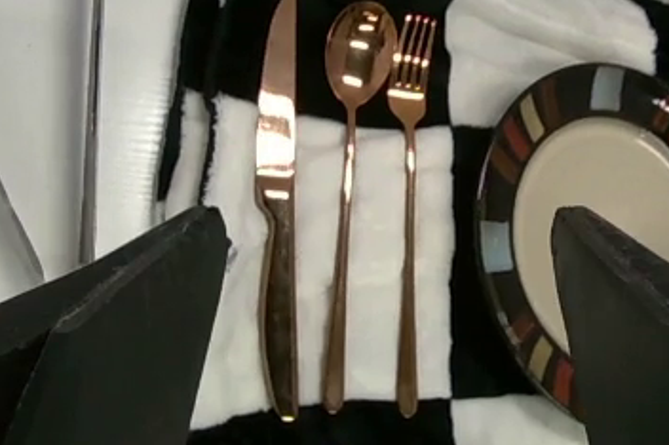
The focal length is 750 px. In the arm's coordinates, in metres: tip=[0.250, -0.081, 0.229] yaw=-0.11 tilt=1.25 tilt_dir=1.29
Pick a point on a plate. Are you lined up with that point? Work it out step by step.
Plate: pixel (601, 137)
Going straight down, the gripper lands at: (180, 314)
Error right in the image ≈ 0.246 m
Error up in the image ≈ 0.117 m
Image right, in the arm's axes = (cos(yaw), sin(yaw)) = (cos(-0.11), sin(-0.11)) = (0.994, -0.110)
Image up, in the arm's axes = (-sin(yaw), cos(yaw)) = (0.110, 0.994)
Move = error right × image right + error up × image up = 0.246 × (0.994, -0.110) + 0.117 × (0.110, 0.994) = (0.257, 0.089) m
Goal = tip + move = (0.250, -0.081) + (0.257, 0.089) = (0.507, 0.008) m
Distance to move = √(0.257² + 0.089²) = 0.272 m
Lined up (within 0.02 m)? 0.272 ≥ 0.02, so no
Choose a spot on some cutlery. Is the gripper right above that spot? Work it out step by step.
Cutlery: pixel (360, 44)
Going straight down, the gripper lands at: (180, 314)
Error right in the image ≈ 0.076 m
Error up in the image ≈ 0.139 m
Image right, in the arm's axes = (cos(yaw), sin(yaw)) = (cos(-0.11), sin(-0.11)) = (0.994, -0.110)
Image up, in the arm's axes = (-sin(yaw), cos(yaw)) = (0.110, 0.994)
Move = error right × image right + error up × image up = 0.076 × (0.994, -0.110) + 0.139 × (0.110, 0.994) = (0.091, 0.130) m
Goal = tip + move = (0.250, -0.081) + (0.091, 0.130) = (0.341, 0.049) m
Distance to move = √(0.091² + 0.130²) = 0.159 m
Lined up (within 0.02 m)? 0.159 ≥ 0.02, so no
